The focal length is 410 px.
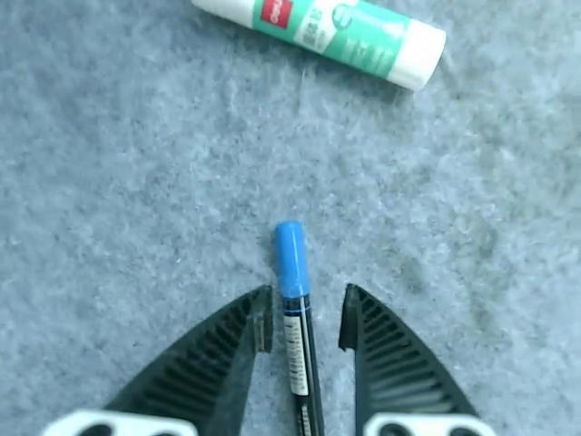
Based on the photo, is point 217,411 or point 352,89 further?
point 352,89

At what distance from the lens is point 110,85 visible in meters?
0.143

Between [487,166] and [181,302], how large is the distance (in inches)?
4.72

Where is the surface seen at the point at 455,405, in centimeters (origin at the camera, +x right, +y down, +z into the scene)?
(3.1, 3.7, 8.2)

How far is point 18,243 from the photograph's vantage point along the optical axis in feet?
0.480

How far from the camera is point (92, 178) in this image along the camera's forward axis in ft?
0.475

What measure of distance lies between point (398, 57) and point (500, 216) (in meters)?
0.067

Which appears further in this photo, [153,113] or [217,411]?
[153,113]

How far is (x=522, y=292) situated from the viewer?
0.149 m

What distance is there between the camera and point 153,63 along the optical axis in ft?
0.467

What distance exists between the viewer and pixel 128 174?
0.145 m

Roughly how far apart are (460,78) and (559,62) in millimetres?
36

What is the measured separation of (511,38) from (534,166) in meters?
0.045

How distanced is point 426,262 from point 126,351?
114mm

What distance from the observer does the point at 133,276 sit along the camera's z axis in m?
0.148

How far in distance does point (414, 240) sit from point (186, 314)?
8.7cm

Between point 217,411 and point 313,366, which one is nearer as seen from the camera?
point 217,411

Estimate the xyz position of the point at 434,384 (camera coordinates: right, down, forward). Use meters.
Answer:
(0.028, 0.035, 0.087)

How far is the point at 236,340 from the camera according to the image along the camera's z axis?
101mm

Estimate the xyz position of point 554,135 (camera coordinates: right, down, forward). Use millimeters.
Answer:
(90, -29, 145)

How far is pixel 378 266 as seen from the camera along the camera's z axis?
148 millimetres
